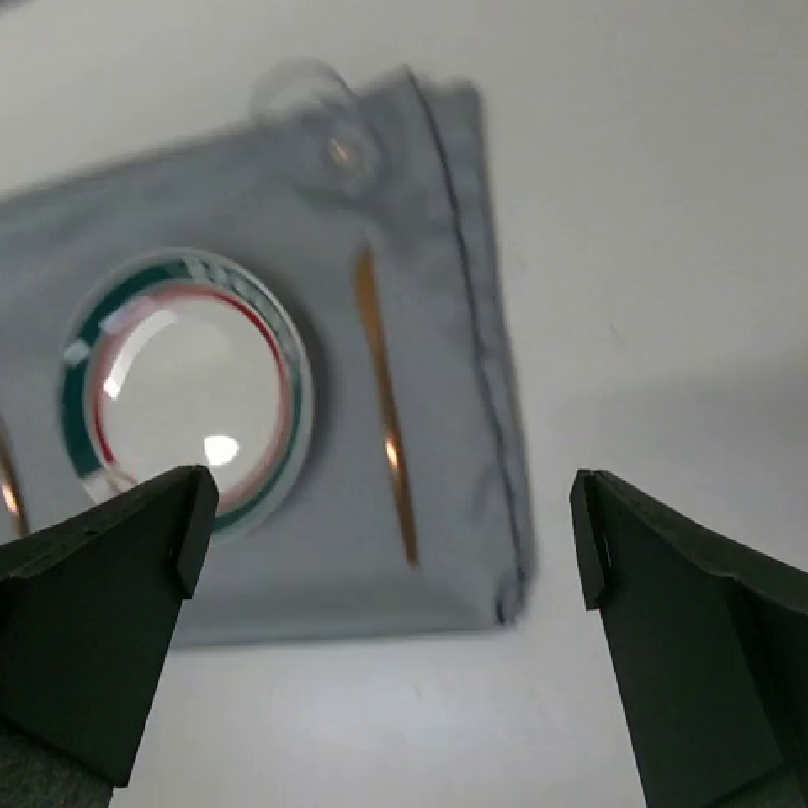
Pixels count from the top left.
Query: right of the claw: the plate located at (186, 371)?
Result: no
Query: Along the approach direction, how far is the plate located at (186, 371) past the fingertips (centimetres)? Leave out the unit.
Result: 23.4
